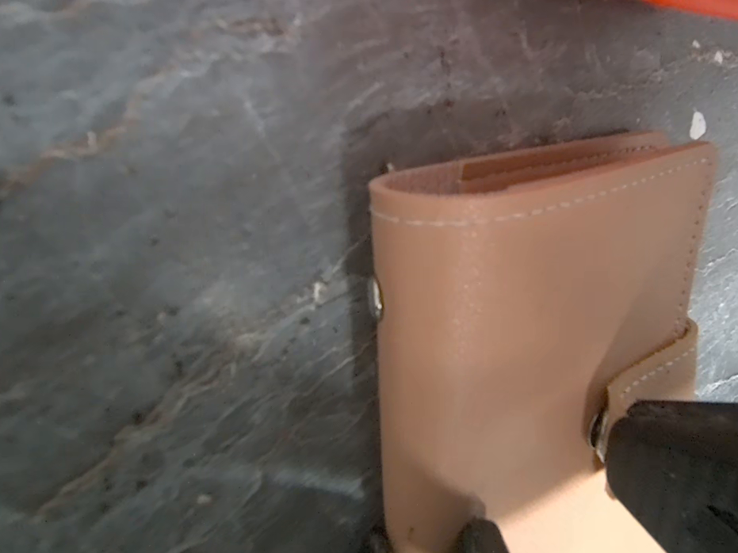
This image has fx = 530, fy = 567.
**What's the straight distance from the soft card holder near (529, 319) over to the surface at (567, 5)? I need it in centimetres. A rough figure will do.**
Approximately 6 centimetres.

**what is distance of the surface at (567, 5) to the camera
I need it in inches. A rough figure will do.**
Approximately 4 inches.

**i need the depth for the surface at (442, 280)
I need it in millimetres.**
Approximately 71 millimetres.

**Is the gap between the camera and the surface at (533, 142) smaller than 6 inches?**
Yes.

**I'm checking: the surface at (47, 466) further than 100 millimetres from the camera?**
No.

